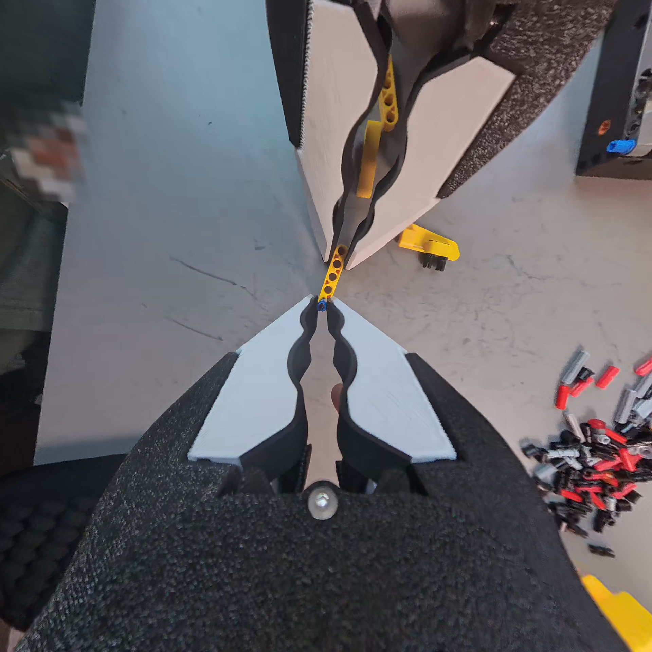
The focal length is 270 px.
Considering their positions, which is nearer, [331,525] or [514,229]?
[331,525]

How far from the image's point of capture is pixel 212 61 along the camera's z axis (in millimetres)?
149

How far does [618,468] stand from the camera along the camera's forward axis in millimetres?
190

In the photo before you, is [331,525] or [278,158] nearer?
[331,525]

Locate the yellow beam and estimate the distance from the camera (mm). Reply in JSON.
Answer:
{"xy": [333, 273], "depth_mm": 163}

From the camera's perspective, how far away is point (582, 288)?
0.563ft

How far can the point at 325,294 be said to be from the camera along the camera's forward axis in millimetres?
169

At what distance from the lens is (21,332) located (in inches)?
6.76

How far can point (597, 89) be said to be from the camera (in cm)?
14.8

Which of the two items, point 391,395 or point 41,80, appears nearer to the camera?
point 391,395

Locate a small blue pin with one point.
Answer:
(321, 305)

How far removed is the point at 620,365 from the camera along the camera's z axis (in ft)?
0.591

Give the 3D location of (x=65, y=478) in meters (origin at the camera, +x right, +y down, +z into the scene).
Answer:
(-0.170, 0.100, 0.179)

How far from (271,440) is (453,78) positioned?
0.119 m

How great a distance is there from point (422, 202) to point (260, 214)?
94mm

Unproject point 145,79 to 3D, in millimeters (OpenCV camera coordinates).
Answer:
(-99, -136, 150)

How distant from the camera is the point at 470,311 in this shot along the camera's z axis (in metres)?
0.174

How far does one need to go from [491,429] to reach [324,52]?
0.124 metres

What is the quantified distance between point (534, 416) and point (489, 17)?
0.209 meters
